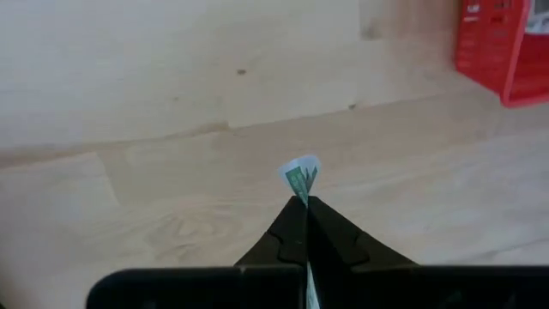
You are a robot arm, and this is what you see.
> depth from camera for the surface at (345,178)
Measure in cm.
23.2 cm.
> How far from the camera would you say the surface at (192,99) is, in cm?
18.5 cm.
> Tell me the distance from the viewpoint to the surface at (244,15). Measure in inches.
6.7 in.
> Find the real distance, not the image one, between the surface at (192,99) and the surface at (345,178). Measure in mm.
134 mm.
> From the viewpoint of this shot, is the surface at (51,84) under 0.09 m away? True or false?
False.
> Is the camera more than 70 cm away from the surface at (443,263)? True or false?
False.
